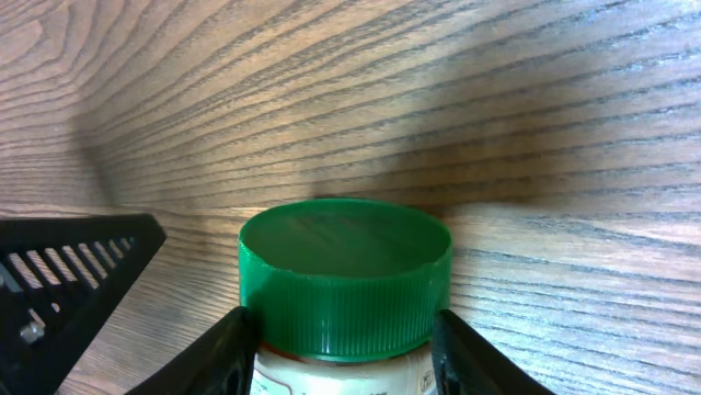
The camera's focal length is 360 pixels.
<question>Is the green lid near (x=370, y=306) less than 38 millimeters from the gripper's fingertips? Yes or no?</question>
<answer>Yes</answer>
